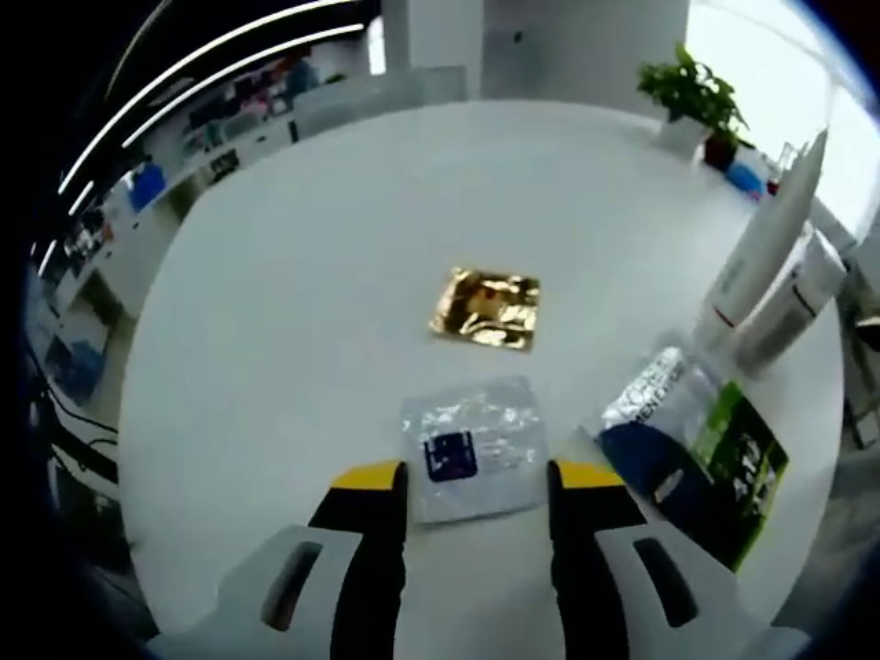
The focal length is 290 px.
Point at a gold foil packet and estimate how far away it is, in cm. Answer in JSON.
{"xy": [484, 308], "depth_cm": 19.0}
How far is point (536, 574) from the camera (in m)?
0.10
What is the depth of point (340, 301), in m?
0.20
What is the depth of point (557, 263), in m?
0.22
